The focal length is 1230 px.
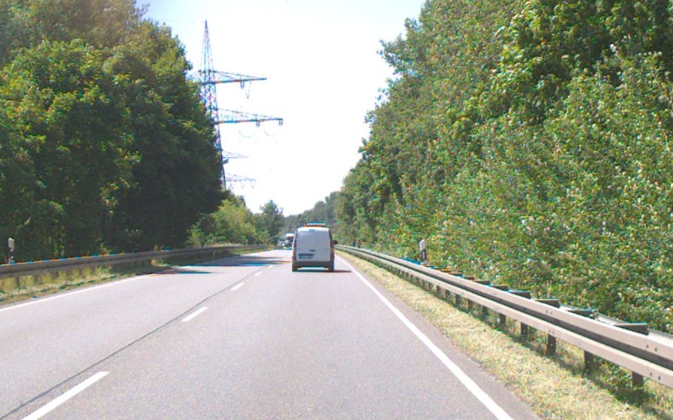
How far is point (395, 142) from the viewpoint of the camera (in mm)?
67516

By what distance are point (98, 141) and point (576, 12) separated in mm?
31830

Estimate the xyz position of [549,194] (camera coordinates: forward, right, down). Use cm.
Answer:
(2482, 431, -30)

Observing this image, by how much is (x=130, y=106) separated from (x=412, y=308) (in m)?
39.0

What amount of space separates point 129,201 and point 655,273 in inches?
2119

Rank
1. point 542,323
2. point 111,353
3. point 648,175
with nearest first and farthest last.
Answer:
point 542,323
point 111,353
point 648,175

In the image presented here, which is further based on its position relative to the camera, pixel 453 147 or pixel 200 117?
pixel 200 117

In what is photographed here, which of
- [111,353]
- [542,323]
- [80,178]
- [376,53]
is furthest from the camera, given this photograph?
[376,53]

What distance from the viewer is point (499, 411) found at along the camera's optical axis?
10564 mm

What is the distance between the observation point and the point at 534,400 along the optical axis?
1099 centimetres

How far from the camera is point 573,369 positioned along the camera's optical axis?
12888mm

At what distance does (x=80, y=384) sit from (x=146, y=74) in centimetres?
5166

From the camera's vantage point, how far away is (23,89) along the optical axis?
46.9 meters

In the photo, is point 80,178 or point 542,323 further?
point 80,178

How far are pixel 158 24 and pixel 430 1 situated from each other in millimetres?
17300

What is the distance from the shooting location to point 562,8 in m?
23.5

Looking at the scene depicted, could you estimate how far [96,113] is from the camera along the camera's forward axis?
1951 inches

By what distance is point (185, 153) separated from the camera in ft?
207

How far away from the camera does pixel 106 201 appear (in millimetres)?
59249

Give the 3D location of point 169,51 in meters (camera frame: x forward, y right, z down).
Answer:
(67.38, -9.17, -8.30)

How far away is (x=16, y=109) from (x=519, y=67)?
24987 mm

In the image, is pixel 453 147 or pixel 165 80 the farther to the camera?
pixel 165 80

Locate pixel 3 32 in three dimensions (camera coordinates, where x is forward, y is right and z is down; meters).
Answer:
(64.95, -17.57, -8.93)
